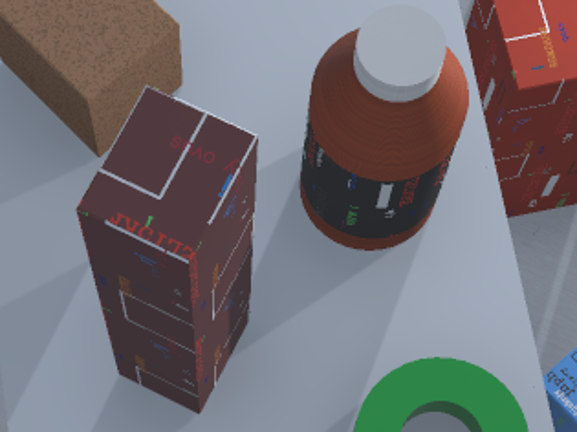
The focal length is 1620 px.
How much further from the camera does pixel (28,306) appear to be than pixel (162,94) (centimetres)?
17.8
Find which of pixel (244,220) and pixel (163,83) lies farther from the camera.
pixel (163,83)
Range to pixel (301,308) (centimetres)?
65.6
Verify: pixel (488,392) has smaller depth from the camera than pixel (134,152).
no
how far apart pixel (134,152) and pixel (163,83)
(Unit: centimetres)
20.5
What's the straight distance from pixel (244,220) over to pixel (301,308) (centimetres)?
14.2
